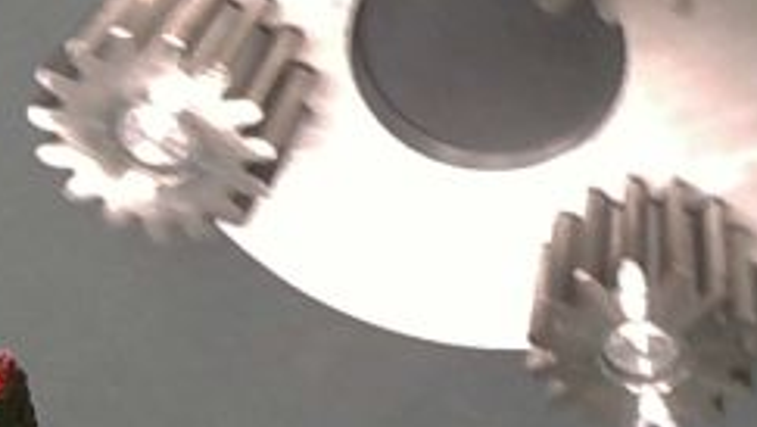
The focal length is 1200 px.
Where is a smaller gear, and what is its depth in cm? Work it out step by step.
Pixel: (172, 104)
Edge pixels: (68, 43), (282, 159)
Size in pixels = sqrt((282 - 68)^2 + (159 - 43)^2) = 243 px
True size ≈ 3.8 cm
Depth = focal length * true size / size in pixels = 1200 * 3.8 / 243 = 18.8 cm
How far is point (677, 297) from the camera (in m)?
0.201
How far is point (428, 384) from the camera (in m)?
0.260
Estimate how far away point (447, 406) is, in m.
0.263
